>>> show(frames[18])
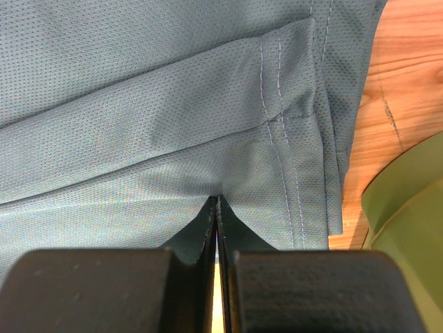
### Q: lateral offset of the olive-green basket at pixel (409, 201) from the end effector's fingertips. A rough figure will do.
Right 3 inches.

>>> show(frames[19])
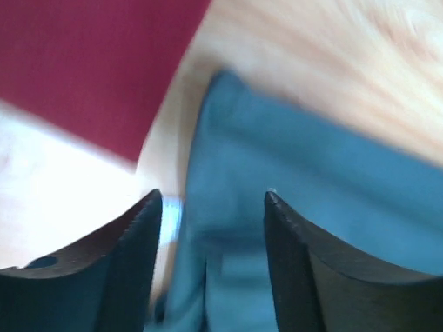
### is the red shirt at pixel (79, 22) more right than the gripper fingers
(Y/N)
N.

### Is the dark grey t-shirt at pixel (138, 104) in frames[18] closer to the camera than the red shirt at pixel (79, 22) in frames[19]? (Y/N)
Y.

